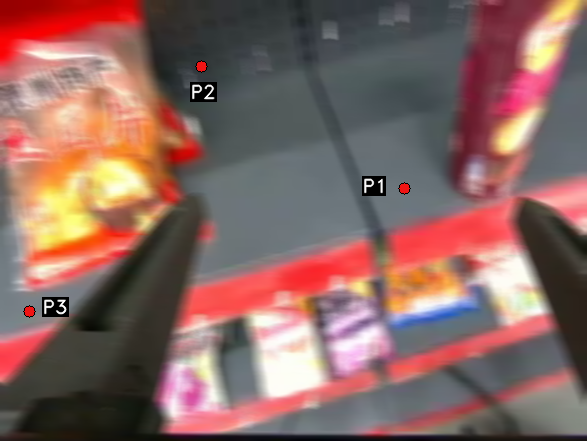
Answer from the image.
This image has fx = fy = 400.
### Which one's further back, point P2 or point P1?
Point P2 is the more distant one.

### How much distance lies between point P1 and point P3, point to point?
0.371 m or so.

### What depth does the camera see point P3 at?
Depth: 0.391 m.

